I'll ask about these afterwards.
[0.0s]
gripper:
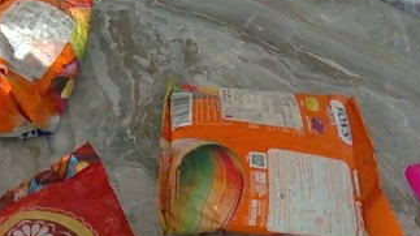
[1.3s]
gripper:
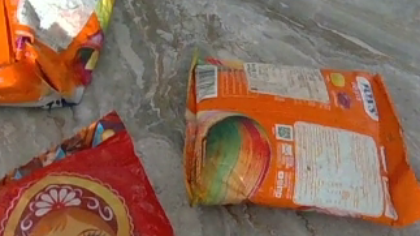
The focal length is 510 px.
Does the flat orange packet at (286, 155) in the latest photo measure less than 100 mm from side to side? No
